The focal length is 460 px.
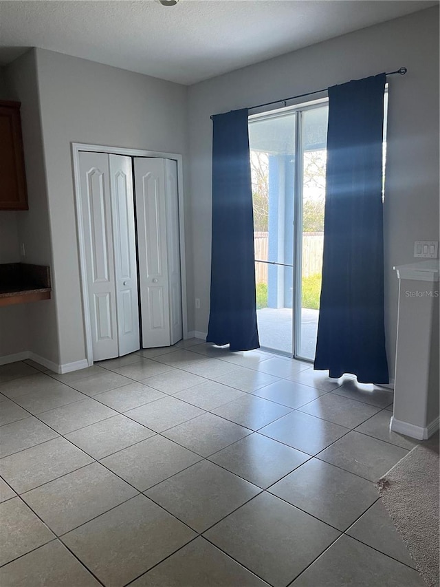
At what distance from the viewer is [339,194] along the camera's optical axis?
146 inches

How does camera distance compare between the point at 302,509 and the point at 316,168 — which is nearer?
the point at 302,509

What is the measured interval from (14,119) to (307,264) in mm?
2978

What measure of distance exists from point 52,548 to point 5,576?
0.21 m

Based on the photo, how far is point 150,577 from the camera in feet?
6.07

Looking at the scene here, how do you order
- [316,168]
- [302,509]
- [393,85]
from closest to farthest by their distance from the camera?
[302,509], [393,85], [316,168]

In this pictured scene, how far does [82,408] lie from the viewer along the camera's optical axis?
3.47 m

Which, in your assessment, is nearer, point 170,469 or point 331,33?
point 170,469

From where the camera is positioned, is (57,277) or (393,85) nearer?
(393,85)

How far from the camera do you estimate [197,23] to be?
3393 millimetres

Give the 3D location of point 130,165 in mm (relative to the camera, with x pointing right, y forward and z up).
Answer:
(-903, 4586, 1287)

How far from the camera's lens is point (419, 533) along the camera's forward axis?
207 centimetres

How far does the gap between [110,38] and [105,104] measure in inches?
29.4

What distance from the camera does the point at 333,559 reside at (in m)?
1.93

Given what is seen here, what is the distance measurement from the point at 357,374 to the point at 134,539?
7.68 ft

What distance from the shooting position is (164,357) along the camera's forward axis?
15.5 feet

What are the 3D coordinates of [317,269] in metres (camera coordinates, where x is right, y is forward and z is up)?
(0.90, 4.18, 0.22)

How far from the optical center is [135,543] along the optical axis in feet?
6.68

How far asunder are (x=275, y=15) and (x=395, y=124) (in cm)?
119

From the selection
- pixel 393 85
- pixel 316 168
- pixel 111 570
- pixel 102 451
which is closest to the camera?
pixel 111 570

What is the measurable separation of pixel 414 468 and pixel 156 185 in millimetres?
3537

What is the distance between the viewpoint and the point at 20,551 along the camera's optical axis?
2.00 meters

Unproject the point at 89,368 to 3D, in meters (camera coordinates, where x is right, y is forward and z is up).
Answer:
(-1.27, 4.40, -0.72)
